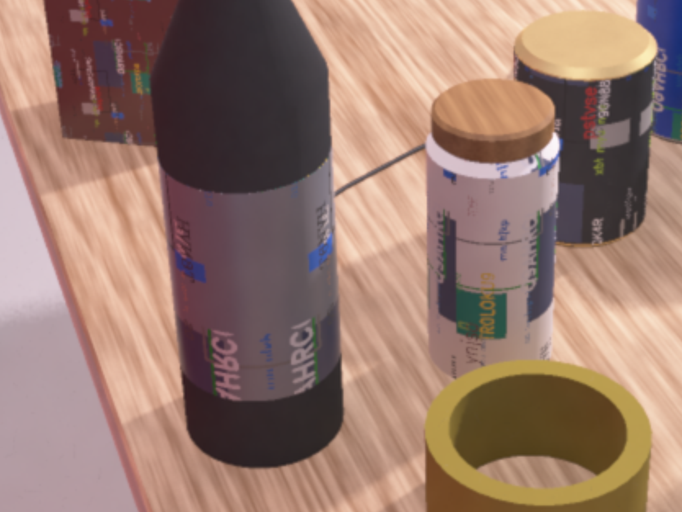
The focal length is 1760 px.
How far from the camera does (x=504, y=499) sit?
0.722m

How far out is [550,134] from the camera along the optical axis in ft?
2.602

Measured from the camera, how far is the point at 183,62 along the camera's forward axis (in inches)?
28.12

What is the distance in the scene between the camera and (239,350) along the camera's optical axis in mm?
778

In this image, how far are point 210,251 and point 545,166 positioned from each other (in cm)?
15.8

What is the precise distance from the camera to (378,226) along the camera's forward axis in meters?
0.981

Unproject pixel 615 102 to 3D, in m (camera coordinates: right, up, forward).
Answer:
(0.141, 0.079, 0.903)

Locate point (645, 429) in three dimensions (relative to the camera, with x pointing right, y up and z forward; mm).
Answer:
(130, -74, 756)

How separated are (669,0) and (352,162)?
8.04 inches

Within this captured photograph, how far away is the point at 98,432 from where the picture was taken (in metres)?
1.890

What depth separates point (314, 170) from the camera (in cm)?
74.4

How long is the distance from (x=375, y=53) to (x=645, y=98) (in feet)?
0.909

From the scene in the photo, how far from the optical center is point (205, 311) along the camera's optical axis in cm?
77.2

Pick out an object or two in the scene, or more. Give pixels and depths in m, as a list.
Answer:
- can (594, 118): 0.906 m
